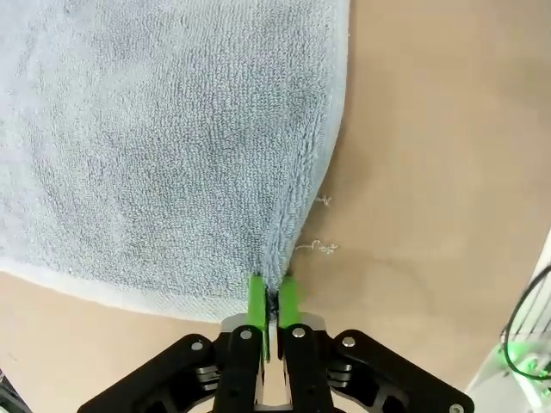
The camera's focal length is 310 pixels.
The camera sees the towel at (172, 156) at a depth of 14 centimetres.
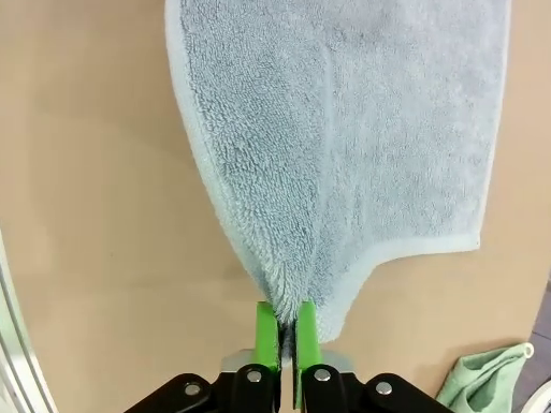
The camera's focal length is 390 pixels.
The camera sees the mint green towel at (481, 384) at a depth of 41 centimetres.
